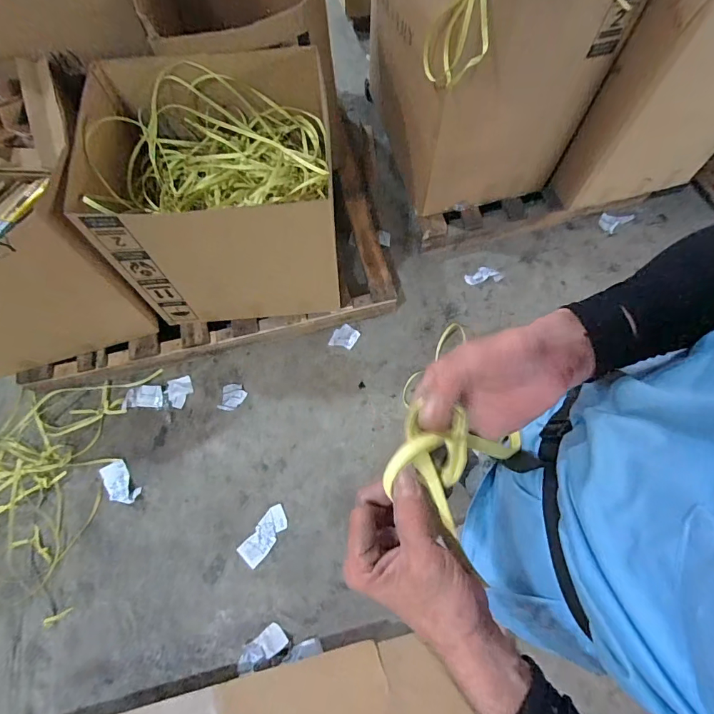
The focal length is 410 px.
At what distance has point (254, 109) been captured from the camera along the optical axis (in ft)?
4.16

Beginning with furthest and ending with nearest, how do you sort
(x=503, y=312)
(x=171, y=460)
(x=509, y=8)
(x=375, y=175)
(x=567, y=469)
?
(x=375, y=175) > (x=503, y=312) > (x=171, y=460) > (x=509, y=8) > (x=567, y=469)

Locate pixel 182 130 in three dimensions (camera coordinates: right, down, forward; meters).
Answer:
(-0.535, -0.695, 1.271)

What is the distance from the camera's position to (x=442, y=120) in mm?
1352

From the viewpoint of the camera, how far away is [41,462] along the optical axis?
1351 millimetres

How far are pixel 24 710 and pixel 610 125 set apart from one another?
2474 mm

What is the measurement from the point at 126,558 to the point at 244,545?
0.36 m

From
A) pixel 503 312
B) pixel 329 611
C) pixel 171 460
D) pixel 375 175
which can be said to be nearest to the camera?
pixel 329 611

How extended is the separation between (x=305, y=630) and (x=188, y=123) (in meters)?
1.55

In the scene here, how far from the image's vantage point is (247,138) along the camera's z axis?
1.29 metres

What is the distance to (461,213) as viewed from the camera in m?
1.66

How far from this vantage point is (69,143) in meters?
1.02

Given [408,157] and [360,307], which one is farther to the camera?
[408,157]

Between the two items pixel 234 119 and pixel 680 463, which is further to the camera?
pixel 234 119

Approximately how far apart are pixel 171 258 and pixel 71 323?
1.522ft

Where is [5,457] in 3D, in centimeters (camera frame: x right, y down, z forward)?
(-115.4, 32.9, 136.0)

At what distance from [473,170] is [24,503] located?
1.88 metres

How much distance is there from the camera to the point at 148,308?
1320 millimetres

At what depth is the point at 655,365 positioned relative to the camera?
327mm

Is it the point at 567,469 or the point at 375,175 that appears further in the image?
the point at 375,175

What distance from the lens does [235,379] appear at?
1.49 metres

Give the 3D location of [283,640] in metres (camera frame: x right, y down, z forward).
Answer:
(-0.210, 0.805, 1.179)

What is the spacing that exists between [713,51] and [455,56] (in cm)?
77.8
